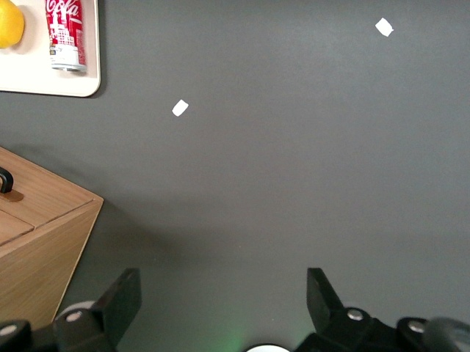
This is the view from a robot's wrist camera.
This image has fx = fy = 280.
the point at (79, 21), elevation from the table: 3 cm
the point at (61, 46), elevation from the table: 5 cm
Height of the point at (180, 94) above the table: 0 cm
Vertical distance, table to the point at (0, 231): 21 cm
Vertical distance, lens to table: 52 cm
